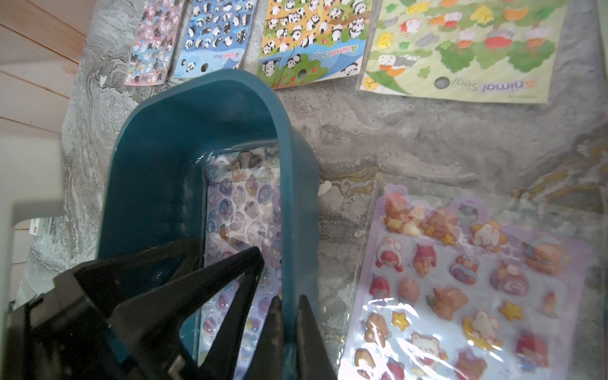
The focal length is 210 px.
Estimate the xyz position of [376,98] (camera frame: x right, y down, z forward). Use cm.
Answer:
(6.0, -5.9, 15.1)

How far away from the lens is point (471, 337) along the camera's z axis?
11.4cm

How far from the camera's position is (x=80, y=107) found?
13.79 inches

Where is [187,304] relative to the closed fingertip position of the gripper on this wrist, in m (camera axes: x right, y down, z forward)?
(-0.052, 0.003, 0.009)

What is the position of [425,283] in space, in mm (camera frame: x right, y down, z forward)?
(79, 53, 126)

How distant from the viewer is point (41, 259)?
33.9cm

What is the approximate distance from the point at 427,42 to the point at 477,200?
9.9cm

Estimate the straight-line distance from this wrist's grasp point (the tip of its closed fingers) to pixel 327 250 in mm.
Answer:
63

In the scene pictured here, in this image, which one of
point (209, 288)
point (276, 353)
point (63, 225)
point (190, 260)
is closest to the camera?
point (276, 353)

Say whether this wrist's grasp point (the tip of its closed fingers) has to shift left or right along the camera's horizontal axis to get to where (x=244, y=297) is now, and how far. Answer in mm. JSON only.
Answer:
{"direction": "left", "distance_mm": 29}

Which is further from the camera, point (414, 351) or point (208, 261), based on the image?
point (208, 261)

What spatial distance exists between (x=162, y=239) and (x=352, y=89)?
7.66 inches

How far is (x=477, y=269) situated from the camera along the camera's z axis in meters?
0.117

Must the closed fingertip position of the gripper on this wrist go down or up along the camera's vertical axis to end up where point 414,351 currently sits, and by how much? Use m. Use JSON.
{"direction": "down", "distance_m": 0.039}

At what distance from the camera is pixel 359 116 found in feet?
0.506

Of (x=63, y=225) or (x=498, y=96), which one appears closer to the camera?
(x=498, y=96)

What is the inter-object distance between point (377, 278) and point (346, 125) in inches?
3.98

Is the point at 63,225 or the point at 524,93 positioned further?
the point at 63,225

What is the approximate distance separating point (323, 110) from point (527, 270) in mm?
148

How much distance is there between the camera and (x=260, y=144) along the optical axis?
0.178m

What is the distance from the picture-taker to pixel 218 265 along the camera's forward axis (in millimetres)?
121

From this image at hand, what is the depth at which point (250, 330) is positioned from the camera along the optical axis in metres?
0.162

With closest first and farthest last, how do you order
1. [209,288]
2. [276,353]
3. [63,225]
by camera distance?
[276,353] < [209,288] < [63,225]

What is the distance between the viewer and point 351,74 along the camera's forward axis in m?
0.157

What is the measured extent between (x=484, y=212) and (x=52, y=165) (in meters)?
0.584

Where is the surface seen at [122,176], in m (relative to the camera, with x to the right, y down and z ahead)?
(-0.130, -0.008, 0.163)

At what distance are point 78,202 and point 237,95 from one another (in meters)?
0.347
